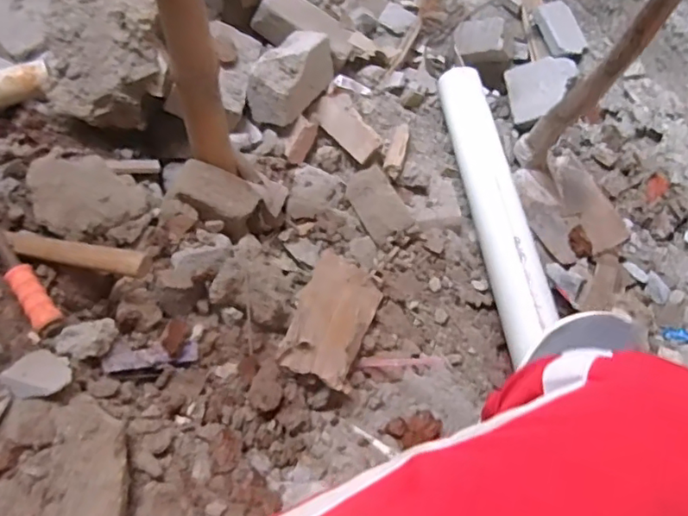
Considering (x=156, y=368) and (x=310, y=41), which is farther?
(x=310, y=41)

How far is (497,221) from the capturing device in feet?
3.117

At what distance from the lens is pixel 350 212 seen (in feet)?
3.157

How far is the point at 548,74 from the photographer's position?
1.139 metres

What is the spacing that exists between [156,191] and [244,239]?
208 mm

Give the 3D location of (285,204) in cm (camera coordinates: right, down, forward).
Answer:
(-9.9, -9.2, 95.0)

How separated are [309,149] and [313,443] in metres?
0.499

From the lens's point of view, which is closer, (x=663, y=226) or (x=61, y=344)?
(x=61, y=344)

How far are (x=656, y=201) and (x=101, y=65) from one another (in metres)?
0.987

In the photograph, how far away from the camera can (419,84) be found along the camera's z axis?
3.788ft

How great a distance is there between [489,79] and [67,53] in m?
0.843

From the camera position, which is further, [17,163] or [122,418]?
[17,163]

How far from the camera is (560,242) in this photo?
1.048 metres

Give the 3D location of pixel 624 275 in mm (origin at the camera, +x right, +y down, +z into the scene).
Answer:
(485, 27, 987)

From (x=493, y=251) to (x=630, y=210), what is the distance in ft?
1.058

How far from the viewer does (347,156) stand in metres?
1.042

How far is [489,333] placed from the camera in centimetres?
97.5

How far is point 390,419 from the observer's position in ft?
2.690

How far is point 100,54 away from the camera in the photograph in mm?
869

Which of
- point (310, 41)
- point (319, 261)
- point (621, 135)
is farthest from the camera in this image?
point (621, 135)

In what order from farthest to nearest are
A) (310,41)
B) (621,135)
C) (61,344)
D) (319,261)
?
(621,135)
(310,41)
(319,261)
(61,344)

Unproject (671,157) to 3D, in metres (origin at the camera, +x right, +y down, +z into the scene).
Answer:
(0.607, -0.189, 1.037)

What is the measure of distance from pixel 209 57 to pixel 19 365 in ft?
1.420
